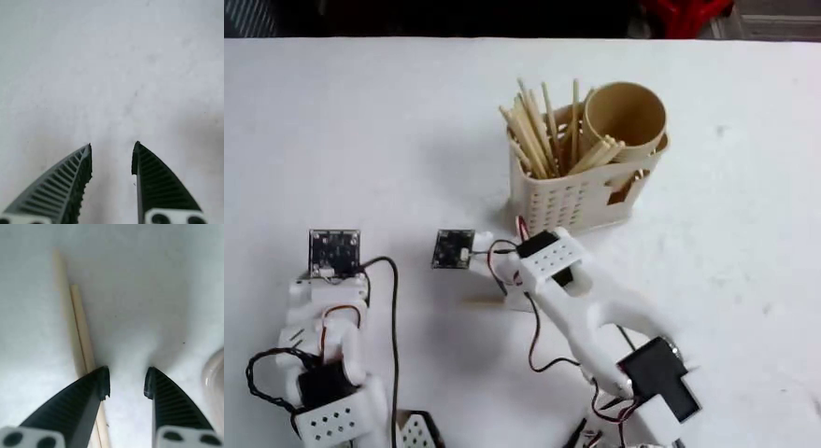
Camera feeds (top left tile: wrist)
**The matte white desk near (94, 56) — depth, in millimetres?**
229 mm

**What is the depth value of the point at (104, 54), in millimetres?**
226 mm

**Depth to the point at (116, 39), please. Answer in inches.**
9.1 in

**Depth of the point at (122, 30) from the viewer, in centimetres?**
23.5 cm

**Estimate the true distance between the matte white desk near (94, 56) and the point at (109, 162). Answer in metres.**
0.118 m

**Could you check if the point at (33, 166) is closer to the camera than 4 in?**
nope

